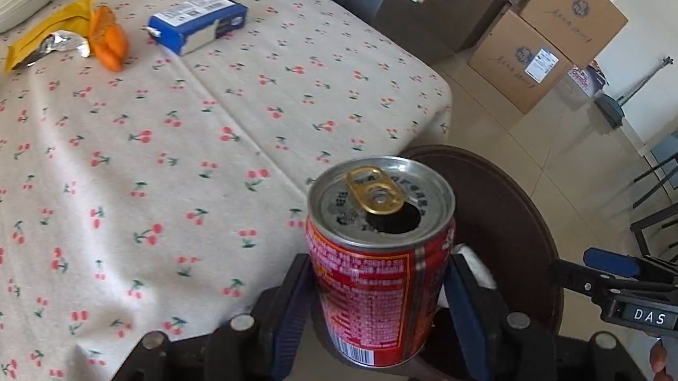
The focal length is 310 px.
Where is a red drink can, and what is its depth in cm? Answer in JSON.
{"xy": [381, 271], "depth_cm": 8.8}
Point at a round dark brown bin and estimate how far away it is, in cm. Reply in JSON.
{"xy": [520, 219], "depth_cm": 37.0}
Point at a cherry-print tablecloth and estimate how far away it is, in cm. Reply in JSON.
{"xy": [136, 169], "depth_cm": 15.7}
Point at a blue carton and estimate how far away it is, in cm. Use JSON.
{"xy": [198, 23], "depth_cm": 22.4}
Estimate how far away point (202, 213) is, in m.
0.164
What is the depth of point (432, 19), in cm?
68.3
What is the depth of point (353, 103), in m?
0.276
